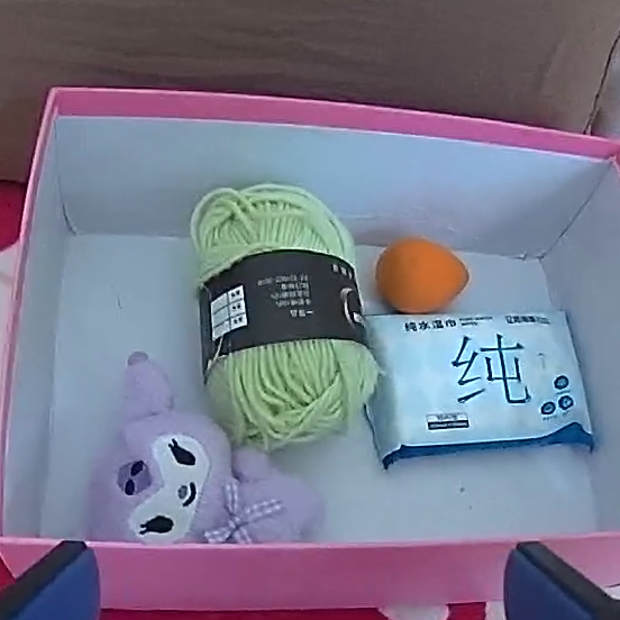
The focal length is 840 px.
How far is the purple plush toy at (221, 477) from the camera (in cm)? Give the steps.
True size ≈ 9.6 cm
Edge pixels: (113, 444), (322, 508)
Size in the image = √((322 - 113)² + (508 - 444)²) = 219 px
Depth = focal length · true size / size in the image = 840 · 9.6 / 219 = 36.8 cm
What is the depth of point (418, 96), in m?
0.403
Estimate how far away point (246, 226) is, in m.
0.378
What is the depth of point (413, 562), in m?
0.297
